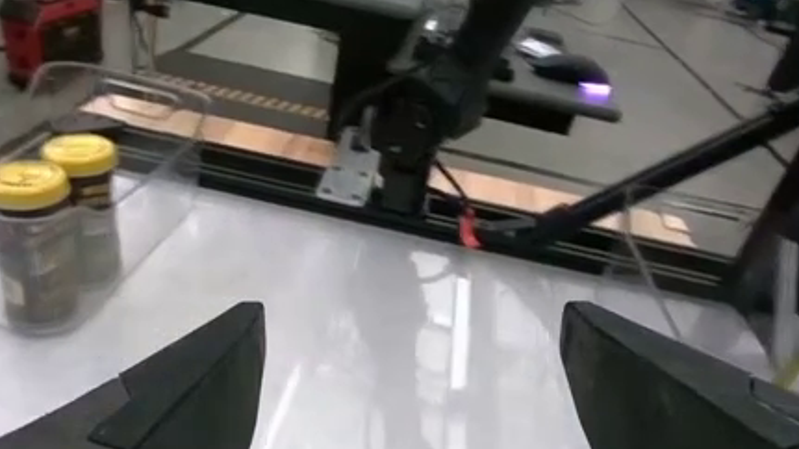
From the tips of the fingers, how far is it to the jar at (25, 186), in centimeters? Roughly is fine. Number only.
35
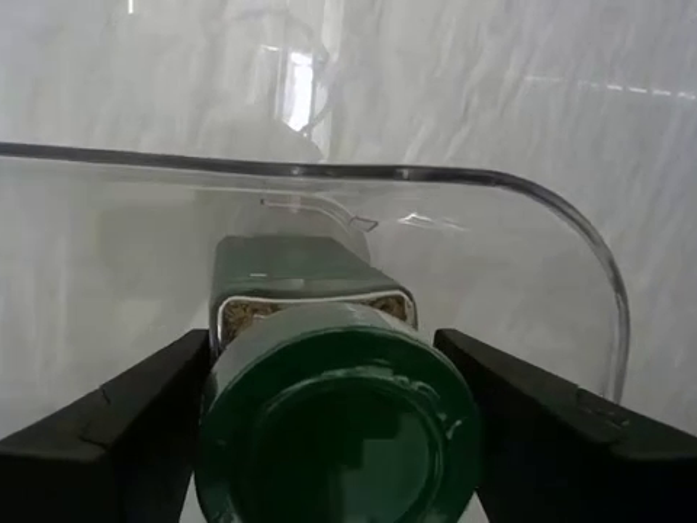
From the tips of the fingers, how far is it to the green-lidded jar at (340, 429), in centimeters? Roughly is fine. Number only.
3
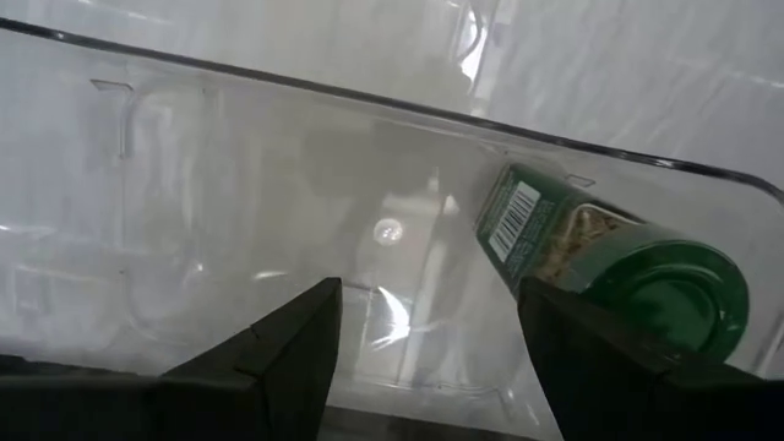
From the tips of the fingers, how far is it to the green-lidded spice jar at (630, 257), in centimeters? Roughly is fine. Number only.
5
